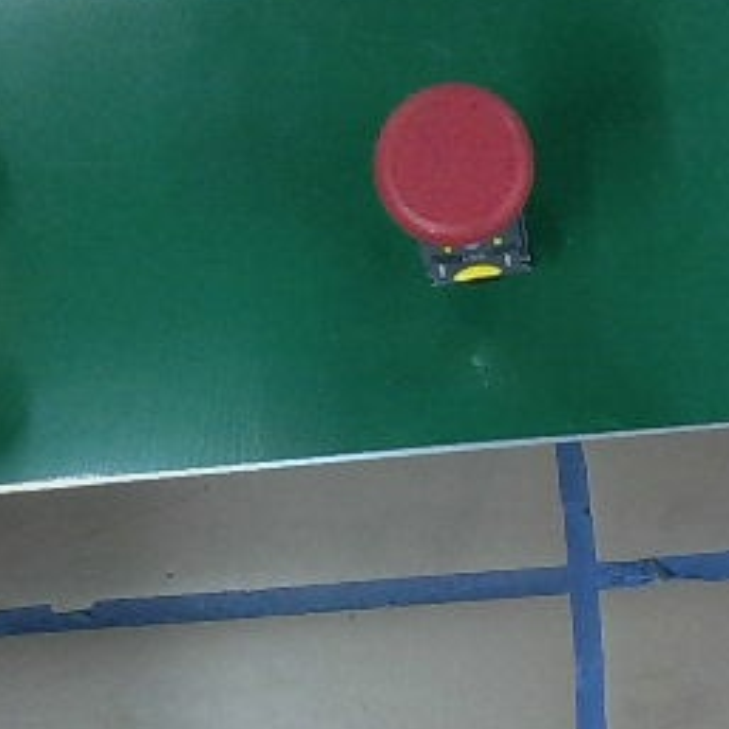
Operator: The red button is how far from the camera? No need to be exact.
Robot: 32 cm
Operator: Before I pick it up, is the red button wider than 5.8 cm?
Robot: no
